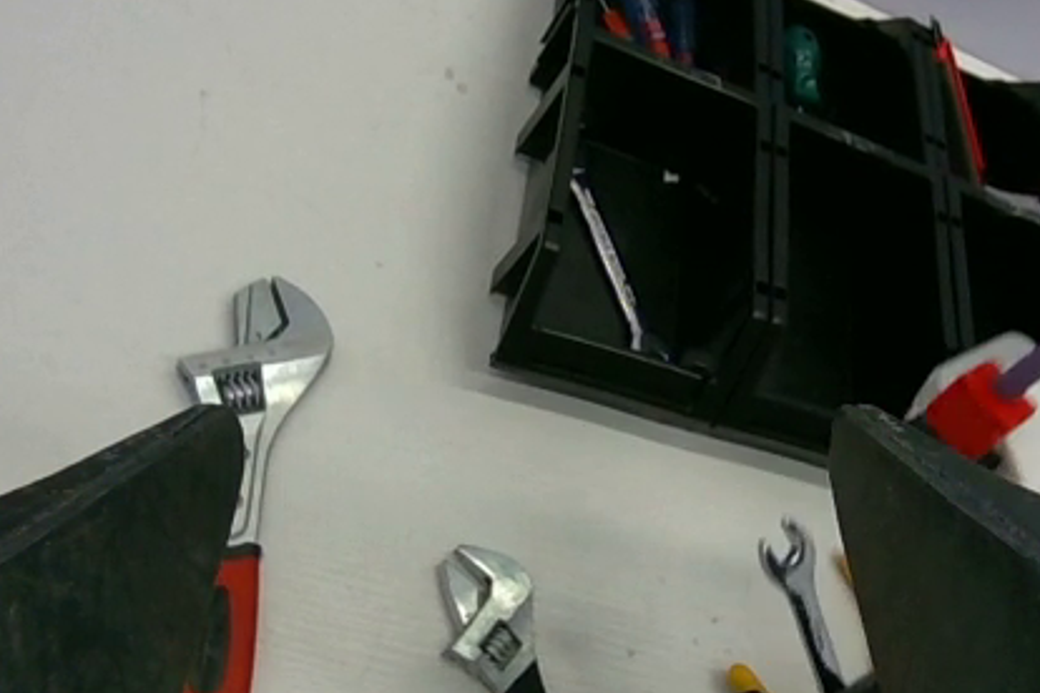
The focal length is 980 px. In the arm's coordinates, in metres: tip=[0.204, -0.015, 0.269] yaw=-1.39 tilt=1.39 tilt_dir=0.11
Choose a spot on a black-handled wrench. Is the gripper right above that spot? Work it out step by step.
Black-handled wrench: pixel (483, 581)
Where the gripper would land: (266, 680)
Gap right in the picture ≈ 0.087 m
Gap up in the picture ≈ 0.047 m
Picture right, in the arm's axes = (cos(yaw), sin(yaw)) = (cos(-1.39), sin(-1.39)) = (0.180, -0.984)
Picture up, in the arm's axes = (-sin(yaw), cos(yaw)) = (0.984, 0.180)
Move = gap right · picture right + gap up · picture up = 0.087 · (0.180, -0.984) + 0.047 · (0.984, 0.180) = (0.062, -0.077) m
Goal = tip + move = (0.204, -0.015) + (0.062, -0.077) = (0.266, -0.092) m
Distance to move = √(0.062² + (-0.077)²) = 0.099 m
Lined up (within 0.02 m)? 0.099 ≥ 0.02, so no
